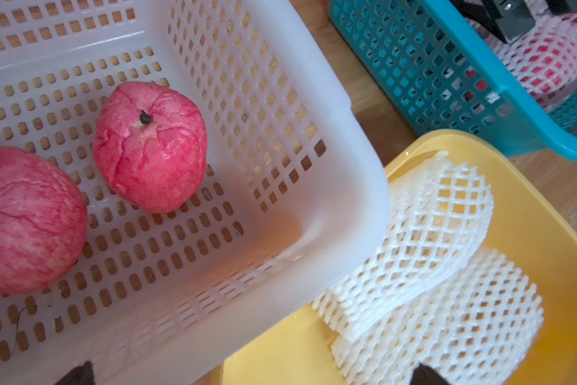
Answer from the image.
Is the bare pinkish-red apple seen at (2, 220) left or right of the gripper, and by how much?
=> left by 11.4 centimetres
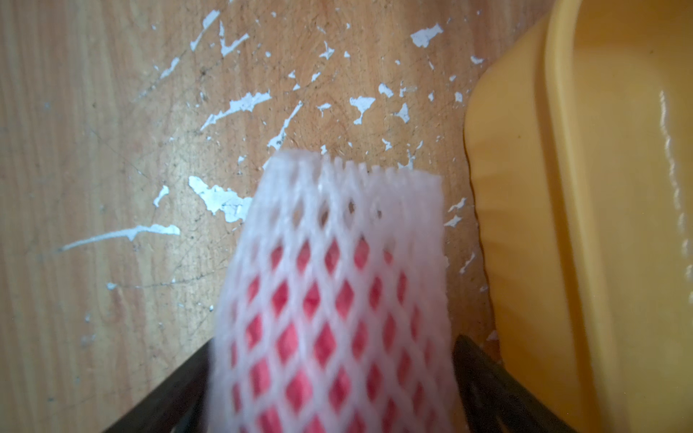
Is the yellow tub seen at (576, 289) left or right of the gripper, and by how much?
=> right by 7.7 centimetres
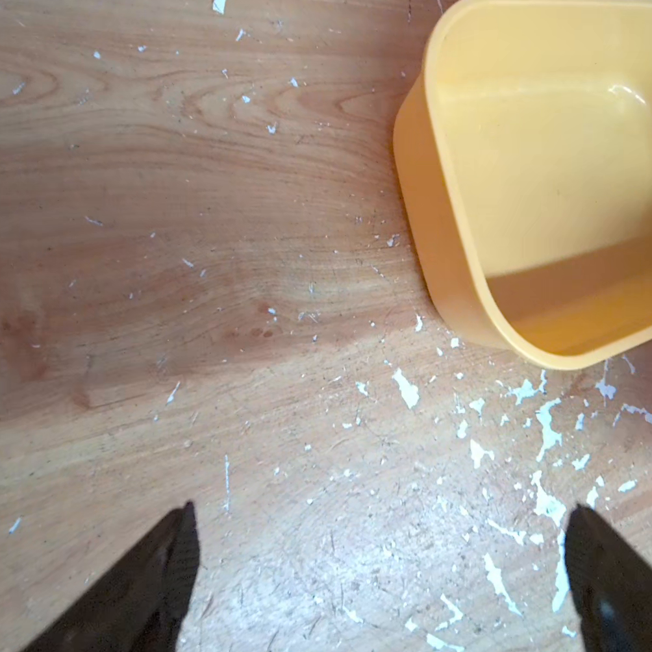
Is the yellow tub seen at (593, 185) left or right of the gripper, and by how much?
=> right by 14.3 centimetres
